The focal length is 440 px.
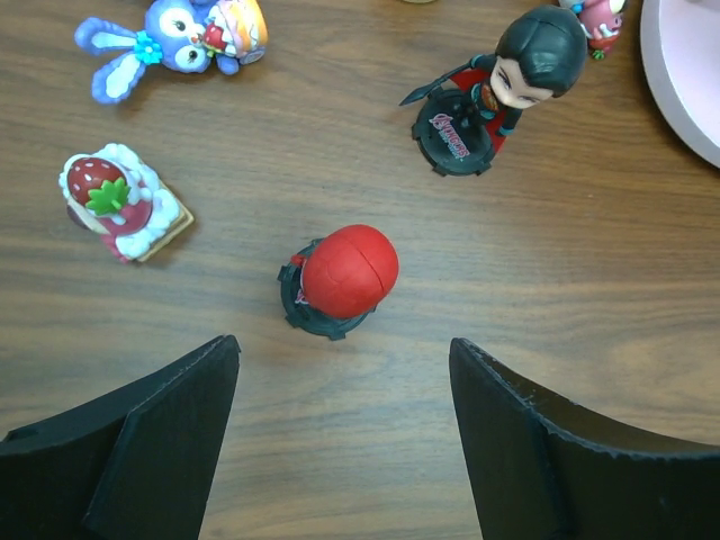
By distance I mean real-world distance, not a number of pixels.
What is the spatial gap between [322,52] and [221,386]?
21.1cm

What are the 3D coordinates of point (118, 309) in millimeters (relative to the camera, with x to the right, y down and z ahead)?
(-135, 20, 236)

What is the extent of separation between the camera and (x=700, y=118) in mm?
273

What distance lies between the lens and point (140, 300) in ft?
0.781

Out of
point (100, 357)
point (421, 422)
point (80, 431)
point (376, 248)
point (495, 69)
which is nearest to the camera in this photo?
point (80, 431)

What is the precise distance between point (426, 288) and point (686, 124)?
0.198 m

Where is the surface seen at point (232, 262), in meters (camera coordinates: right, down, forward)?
(-0.076, -0.006, 0.247)

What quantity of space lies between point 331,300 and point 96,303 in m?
0.147

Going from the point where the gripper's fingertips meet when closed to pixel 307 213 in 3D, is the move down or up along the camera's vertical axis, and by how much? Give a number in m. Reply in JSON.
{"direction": "up", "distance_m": 0.060}

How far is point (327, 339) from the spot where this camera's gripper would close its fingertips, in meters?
0.109

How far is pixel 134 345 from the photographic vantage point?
237mm

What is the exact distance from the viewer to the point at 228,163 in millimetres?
249

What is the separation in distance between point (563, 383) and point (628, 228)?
0.371 feet

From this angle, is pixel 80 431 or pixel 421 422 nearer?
pixel 80 431

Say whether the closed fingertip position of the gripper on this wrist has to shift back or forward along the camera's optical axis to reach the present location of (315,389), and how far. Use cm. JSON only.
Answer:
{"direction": "forward", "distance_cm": 10.5}

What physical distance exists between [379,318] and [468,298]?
0.057 metres

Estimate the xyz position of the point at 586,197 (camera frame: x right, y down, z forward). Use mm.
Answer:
(145, -50, 288)

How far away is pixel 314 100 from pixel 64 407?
0.715ft

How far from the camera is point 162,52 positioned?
222 millimetres

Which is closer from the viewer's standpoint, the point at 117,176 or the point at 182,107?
the point at 117,176

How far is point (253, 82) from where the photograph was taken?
0.828 feet

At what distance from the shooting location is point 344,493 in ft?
0.834

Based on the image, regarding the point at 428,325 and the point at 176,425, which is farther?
the point at 428,325

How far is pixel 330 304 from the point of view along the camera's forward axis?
17.1 cm

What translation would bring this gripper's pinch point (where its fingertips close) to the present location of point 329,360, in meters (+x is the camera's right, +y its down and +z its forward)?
(-0.014, 0.026, 0.107)

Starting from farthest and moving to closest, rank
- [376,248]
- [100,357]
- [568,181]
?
[568,181] → [100,357] → [376,248]

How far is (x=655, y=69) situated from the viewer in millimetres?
276
